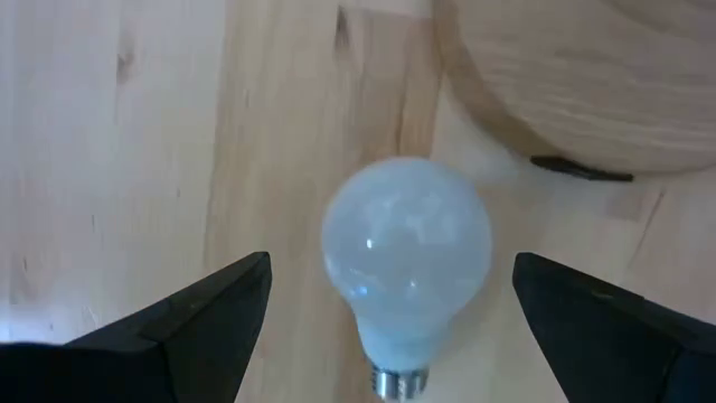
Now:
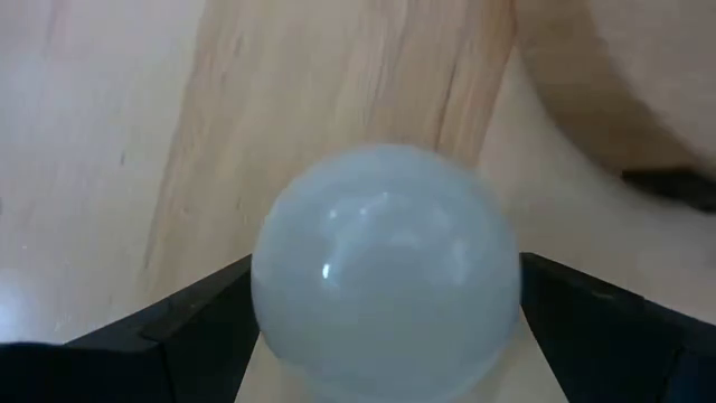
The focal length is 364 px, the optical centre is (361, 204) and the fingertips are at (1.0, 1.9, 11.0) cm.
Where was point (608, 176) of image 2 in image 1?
[522, 158]
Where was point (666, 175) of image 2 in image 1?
[551, 159]
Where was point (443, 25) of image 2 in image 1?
[391, 66]
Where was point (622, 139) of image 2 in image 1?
[517, 137]
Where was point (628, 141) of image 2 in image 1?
[521, 139]
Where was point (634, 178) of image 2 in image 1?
[538, 160]
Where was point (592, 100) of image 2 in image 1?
[492, 114]
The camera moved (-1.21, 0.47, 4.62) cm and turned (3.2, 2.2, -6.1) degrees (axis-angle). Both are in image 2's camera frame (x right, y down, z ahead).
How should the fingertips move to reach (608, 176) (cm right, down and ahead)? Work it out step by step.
In image 1: (522, 158)
Lens distortion: small
Without the rotation = (522, 158) rotated by (-3.2, -2.2, 6.1) degrees = (508, 195)
Disparity in x = 508 − 608 = -100 px
Pixels from centre = 508 − 361 = 147 px
Depth = (focal length × move right − pixels from centre × move ahead) ÷ disparity = (364 × (-1.21) − 147 × 4.62) ÷ (-100) = (-440.44 − 679.14) ÷ (-100) = -1119.58 ÷ (-100) = 11.2 cm
Right of the camera = (x − centre x) × depth ÷ focal length = (608 − 361) × 11.2 ÷ 364 = 7.6 cm
Down from the camera = (y − centre y) × depth ÷ focal length = (176 − 204) × 11.2 ÷ 364 = -0.9 cm
Offset = (right, down, depth) − fingertips = (7.6, -0.9, 11.2) − (1.0, 1.9, 11.0) = (6.6, -2.8, 0.2) cm
If I closed now, would that point be between the fingertips? no
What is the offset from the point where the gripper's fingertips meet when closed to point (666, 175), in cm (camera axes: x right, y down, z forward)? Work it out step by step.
In image 1: (551, 159)
Lens distortion: small
Without the rotation = (551, 159) rotated by (-3.2, -2.2, 6.1) degrees = (535, 199)
Disparity in x = 535 − 666 = -131 px
Pixels from centre = 535 − 361 = 174 px
Depth = (focal length × move right − pixels from centre × move ahead) ÷ disparity = (364 × (-1.21) − 174 × 4.62) ÷ (-131) = (-440.44 − 803.88) ÷ (-131) = -1244.32 ÷ (-131) = 9.5 cm
Right of the camera ≈ 8.1 cm
Down from the camera ≈ -0.8 cm
Offset = (right, down, depth) − fingertips = (8.1, -0.8, 9.5) − (1.0, 1.9, 11.0) = (7.1, -2.7, -1.5) cm
If I closed now, would that point be between the fingertips? no
